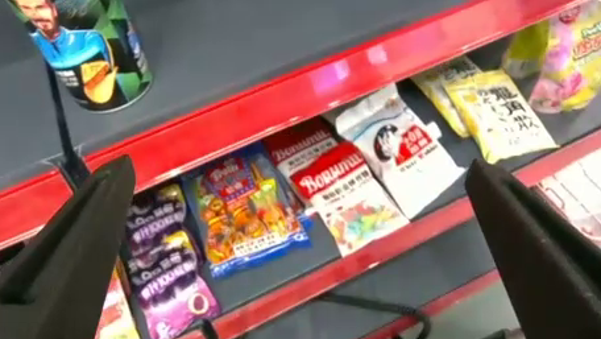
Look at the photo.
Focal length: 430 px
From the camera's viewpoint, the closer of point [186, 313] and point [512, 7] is point [512, 7].
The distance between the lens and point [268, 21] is 37.5 centimetres.
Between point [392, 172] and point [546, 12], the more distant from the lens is point [392, 172].
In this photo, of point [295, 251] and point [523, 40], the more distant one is point [523, 40].
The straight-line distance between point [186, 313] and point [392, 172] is 40.0 centimetres.
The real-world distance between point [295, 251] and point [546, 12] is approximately 45.1 centimetres.
